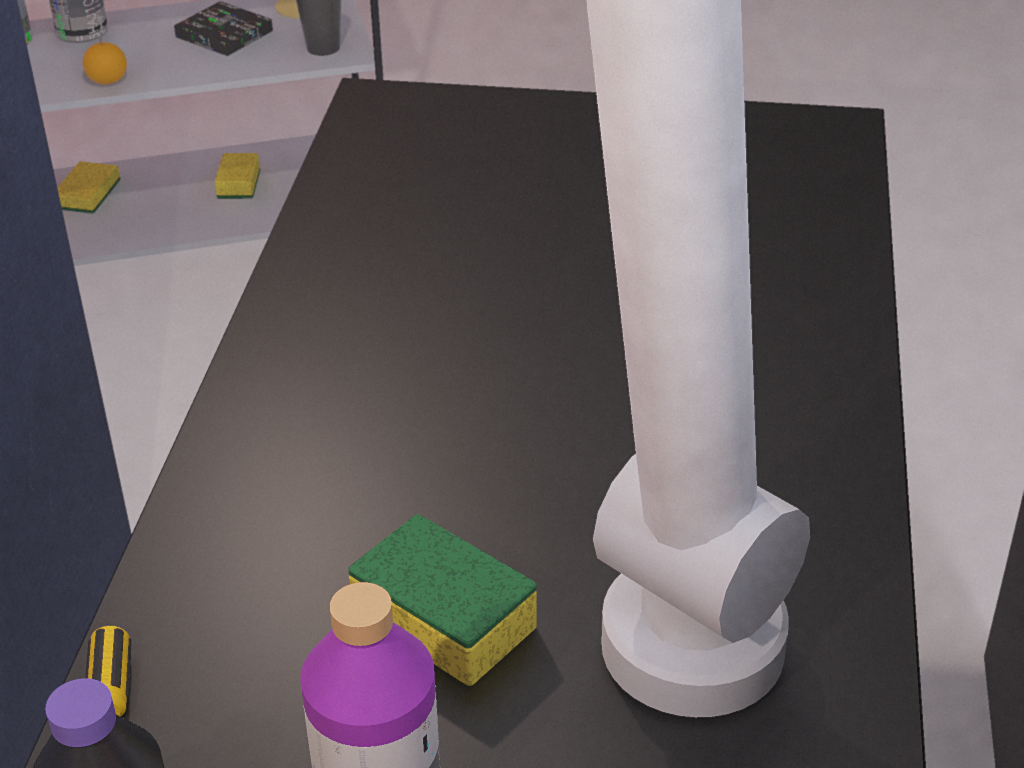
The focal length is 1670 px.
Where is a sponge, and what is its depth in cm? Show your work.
Pixel: (451, 596)
Opposite edges: (391, 533), (511, 648)
Span in the image = sqrt((511 - 391)^2 + (648 - 533)^2) = 166 px
Physical span ≈ 10.4 cm
Depth = focal length * physical span / span in the image = 1670 * 10.4 / 166 = 104.6 cm
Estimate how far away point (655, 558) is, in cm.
91.6
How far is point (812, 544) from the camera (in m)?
1.07
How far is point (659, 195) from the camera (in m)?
0.73
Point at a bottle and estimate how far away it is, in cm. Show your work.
Pixel: (369, 689)
Opposite edges: (301, 681), (433, 672)
Span in the image = sqrt((433 - 301)^2 + (681 - 672)^2) = 132 px
Physical span ≈ 6.6 cm
Depth = focal length * physical span / span in the image = 1670 * 6.6 / 132 = 83.5 cm
